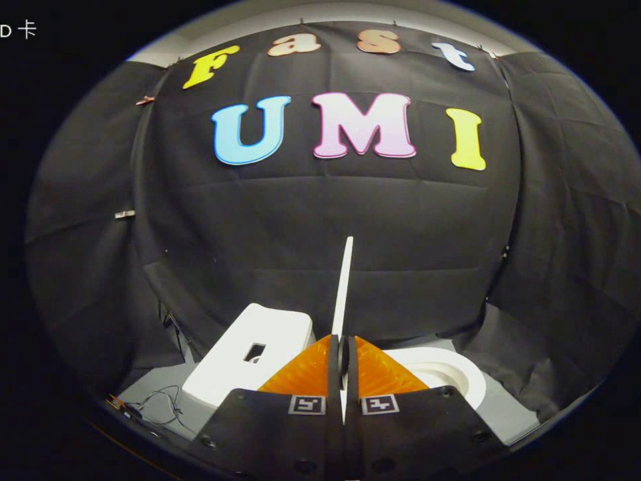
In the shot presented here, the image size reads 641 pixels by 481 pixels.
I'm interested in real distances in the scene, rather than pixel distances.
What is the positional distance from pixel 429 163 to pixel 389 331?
3.024ft

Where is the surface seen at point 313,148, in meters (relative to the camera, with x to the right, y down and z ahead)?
(-0.034, -0.389, 0.730)

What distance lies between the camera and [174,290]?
3.248 ft

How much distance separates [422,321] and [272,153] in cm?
112.7

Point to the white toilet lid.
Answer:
[343,287]

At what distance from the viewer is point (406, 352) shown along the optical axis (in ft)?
1.72

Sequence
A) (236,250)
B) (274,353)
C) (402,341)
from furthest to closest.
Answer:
(402,341) > (236,250) > (274,353)

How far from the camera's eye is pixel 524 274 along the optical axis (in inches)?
25.11

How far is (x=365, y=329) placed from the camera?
97.2 cm

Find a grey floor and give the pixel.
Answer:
(503, 414)

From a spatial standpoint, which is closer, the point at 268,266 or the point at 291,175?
the point at 291,175

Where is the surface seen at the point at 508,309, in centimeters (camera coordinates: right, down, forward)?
(94.3, 40.9, 71.7)

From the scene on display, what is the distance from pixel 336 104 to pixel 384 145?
0.883 ft

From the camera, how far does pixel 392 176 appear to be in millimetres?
729

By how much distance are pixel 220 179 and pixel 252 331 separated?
2.234 ft

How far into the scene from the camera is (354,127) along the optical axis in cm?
68.8

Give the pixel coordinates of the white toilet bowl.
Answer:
(446, 377)

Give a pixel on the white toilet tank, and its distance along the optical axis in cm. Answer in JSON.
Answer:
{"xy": [246, 364], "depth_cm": 35.7}

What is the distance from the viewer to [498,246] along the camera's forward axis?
2.480ft

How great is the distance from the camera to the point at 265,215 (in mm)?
832

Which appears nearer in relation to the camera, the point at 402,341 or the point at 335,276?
the point at 335,276
